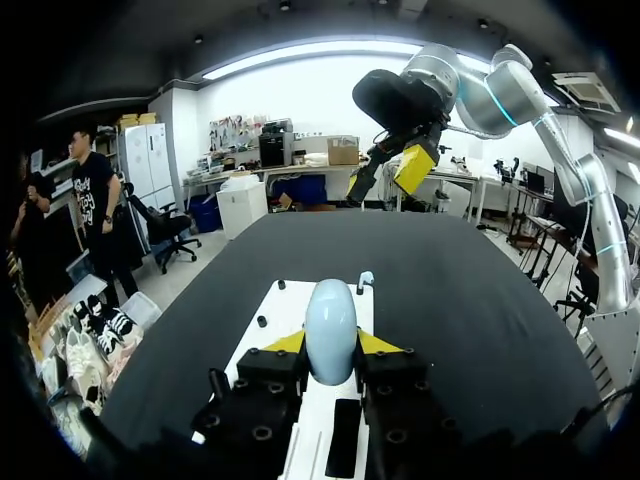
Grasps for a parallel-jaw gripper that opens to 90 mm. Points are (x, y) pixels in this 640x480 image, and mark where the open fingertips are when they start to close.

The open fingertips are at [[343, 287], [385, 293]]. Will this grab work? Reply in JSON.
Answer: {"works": true}

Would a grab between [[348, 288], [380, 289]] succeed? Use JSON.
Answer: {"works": true}

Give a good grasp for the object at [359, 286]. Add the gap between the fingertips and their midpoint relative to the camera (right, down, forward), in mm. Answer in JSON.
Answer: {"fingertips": [[347, 288], [381, 289]], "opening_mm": 48, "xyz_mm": [43, 54, 301]}

